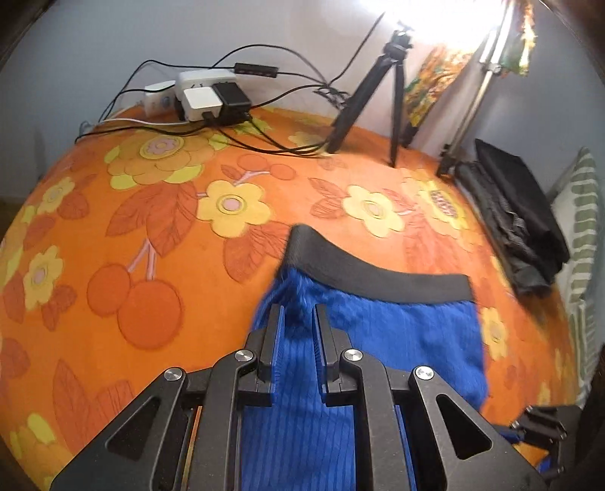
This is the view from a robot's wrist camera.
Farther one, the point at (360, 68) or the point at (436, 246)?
It would be the point at (360, 68).
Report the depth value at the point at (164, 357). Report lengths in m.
Roughly 0.113 m from the viewpoint.
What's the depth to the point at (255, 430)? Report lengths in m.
Its depth is about 0.096 m.
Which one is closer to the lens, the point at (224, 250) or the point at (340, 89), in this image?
The point at (224, 250) sits closer.
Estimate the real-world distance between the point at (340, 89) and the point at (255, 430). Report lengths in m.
0.445 m
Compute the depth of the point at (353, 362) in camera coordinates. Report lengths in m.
Maybe 0.074 m.
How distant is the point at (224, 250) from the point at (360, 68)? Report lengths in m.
The distance is about 0.359 m.
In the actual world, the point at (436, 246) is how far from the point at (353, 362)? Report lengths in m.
~0.215 m
